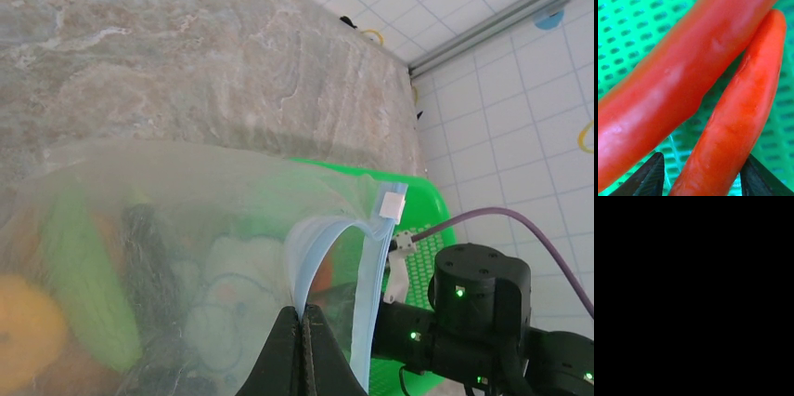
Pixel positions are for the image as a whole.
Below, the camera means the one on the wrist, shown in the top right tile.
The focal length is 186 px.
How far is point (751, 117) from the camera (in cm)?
7.3
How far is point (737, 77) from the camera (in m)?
0.076
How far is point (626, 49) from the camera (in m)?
0.109
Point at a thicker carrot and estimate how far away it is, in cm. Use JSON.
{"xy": [663, 89], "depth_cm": 7.5}
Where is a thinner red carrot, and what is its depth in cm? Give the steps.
Pixel: (744, 104)
Edges: (715, 106), (761, 131)
Span in the image = √((761 - 715)² + (131 - 106)²) = 52 px
Actual span ≈ 2.2 cm
Depth = focal length × actual span / span in the image = 186 × 2.2 / 52 = 7.9 cm
